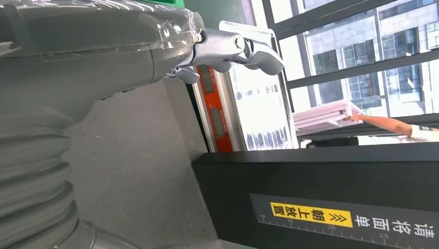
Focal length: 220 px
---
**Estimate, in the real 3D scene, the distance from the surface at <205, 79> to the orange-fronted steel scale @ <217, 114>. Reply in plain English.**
The 3D distance between the surface at <205, 79> and the orange-fronted steel scale @ <217, 114> comes to 0.067 m.

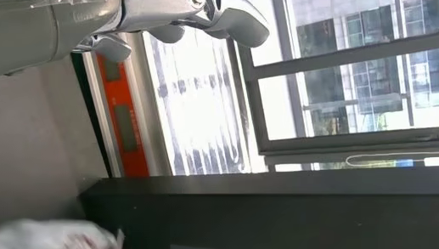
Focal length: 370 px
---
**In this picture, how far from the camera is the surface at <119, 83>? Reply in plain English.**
Looking through the camera, the surface at <119, 83> is about 0.392 m away.

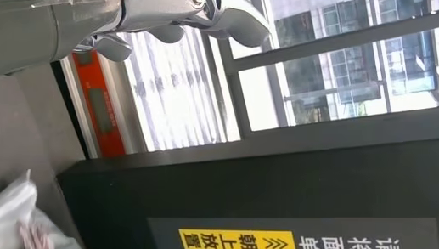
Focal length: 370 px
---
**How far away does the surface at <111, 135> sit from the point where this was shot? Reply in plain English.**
The camera sees the surface at <111, 135> at a depth of 0.398 m.

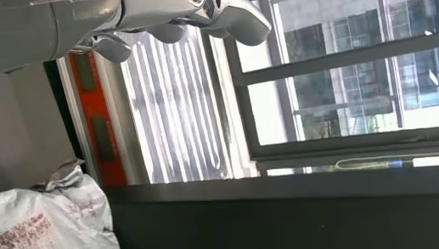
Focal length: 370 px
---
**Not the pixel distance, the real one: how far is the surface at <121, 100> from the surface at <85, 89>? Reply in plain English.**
Going straight from the surface at <121, 100> to the surface at <85, 89> covers 0.046 m.

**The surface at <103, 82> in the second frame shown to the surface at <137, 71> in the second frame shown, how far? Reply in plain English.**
The straight-line distance between the surface at <103, 82> in the second frame shown and the surface at <137, 71> in the second frame shown is 0.042 m.

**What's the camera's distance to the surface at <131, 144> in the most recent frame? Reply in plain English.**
From the lens, the surface at <131, 144> in the most recent frame is about 0.390 m away.

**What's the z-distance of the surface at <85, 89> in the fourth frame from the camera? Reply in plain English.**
Relative to the camera, the surface at <85, 89> in the fourth frame sits at a depth of 0.393 m.

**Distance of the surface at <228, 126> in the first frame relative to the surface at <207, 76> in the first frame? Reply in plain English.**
Measured in 3D, the distance from the surface at <207, 76> in the first frame to the surface at <228, 126> in the first frame is 0.095 m.

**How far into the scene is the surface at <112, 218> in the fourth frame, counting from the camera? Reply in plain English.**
From the look of it, the surface at <112, 218> in the fourth frame is 0.315 m from the camera.

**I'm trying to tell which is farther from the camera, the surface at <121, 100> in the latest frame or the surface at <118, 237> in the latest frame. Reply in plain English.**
Of the surface at <121, 100> in the latest frame and the surface at <118, 237> in the latest frame, the camera is farther from the surface at <121, 100> in the latest frame.

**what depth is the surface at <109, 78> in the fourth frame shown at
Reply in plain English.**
Seen from the camera, the surface at <109, 78> in the fourth frame shown lies at a depth of 0.382 m.

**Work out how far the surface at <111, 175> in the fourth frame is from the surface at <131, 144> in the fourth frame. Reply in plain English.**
Taking depth into account, the surface at <111, 175> in the fourth frame and the surface at <131, 144> in the fourth frame are 0.044 m apart.

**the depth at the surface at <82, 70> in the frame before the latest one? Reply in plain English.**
Seen from the camera, the surface at <82, 70> in the frame before the latest one lies at a depth of 0.393 m.

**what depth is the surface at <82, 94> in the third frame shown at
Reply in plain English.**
The depth of the surface at <82, 94> in the third frame shown is 0.392 m.

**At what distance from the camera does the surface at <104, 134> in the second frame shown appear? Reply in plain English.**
Measured from the camera, the surface at <104, 134> in the second frame shown is 0.390 m away.

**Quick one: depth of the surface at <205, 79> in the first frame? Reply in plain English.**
The estimated depth of the surface at <205, 79> in the first frame from the camera is 0.398 m.

